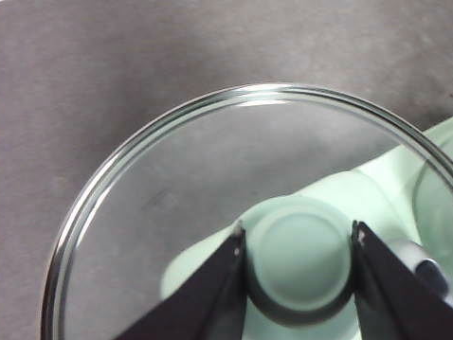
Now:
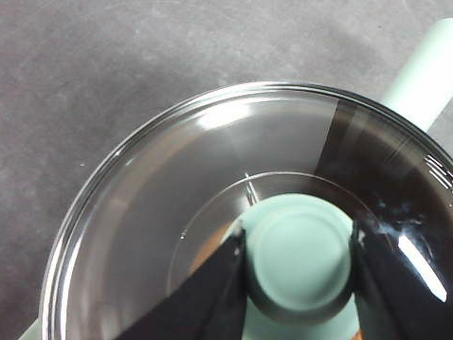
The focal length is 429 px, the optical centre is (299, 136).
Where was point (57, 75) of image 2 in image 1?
[365, 26]
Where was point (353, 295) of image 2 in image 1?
moved
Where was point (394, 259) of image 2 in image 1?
on the gripper
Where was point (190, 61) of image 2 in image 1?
out of view
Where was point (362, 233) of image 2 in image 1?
on the gripper
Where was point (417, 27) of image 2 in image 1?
out of view
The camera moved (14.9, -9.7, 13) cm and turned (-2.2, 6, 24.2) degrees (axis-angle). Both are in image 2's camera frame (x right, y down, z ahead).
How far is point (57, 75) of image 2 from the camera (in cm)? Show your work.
In image 1: (365, 26)
Lens distortion: small
With the camera's turn undone = (365, 26) rotated by (2.2, -6, -24.2) degrees = (267, 1)
Disparity in x = 267 - 57 = 210 px
Pixels from centre = 267 - 299 = -32 px
Depth = (focal length · move right - pixels from centre · move ahead) / disparity = (429 · 14.9 - (-32) · 13) / 210 = (6392.1 - (-416)) / 210 = 6808.1 / 210 = 32.4 cm
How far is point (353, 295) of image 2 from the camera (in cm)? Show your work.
In image 1: it moved, so can't triangulate
Estimated depth ≈ 11.2 cm
